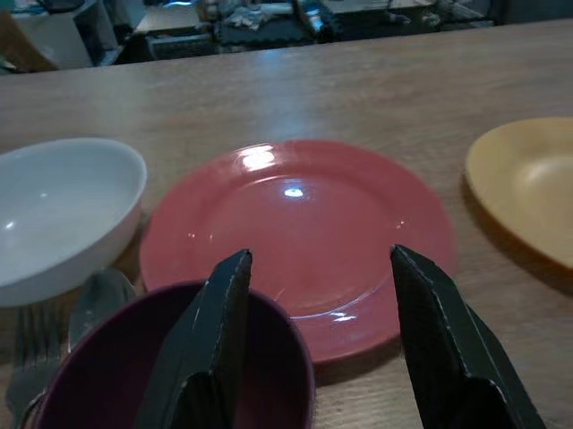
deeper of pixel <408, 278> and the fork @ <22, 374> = The fork @ <22, 374>.
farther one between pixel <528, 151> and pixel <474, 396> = Pixel <528, 151>.
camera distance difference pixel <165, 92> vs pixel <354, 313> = 287 millimetres.
